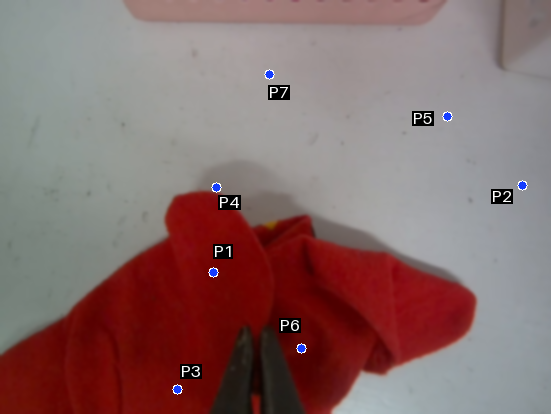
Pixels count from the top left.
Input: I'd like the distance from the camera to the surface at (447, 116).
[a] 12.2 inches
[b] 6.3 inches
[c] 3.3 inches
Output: b
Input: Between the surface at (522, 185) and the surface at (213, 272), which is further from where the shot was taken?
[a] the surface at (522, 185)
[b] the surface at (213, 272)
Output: a
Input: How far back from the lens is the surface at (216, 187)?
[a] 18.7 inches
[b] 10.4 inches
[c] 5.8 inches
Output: c
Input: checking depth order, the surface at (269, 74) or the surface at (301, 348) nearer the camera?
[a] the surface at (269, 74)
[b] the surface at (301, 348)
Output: b
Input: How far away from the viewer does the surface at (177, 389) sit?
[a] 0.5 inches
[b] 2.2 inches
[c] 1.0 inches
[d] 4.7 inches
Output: d
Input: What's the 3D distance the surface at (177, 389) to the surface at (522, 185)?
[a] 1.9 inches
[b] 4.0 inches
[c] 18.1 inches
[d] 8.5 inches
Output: d
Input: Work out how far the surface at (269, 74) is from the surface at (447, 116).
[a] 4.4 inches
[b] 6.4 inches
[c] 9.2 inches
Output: a
